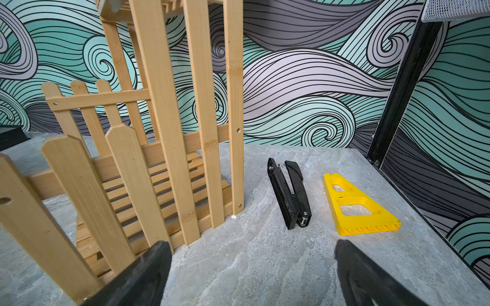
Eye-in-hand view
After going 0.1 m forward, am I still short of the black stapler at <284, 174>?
yes

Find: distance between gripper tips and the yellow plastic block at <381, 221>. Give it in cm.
roughly 26 cm

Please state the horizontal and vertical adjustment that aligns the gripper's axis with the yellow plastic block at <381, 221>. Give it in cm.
right 19 cm, down 11 cm

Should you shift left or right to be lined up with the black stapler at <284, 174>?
right

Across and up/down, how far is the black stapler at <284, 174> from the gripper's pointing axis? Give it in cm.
right 7 cm, down 10 cm

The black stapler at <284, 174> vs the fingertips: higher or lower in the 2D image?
higher

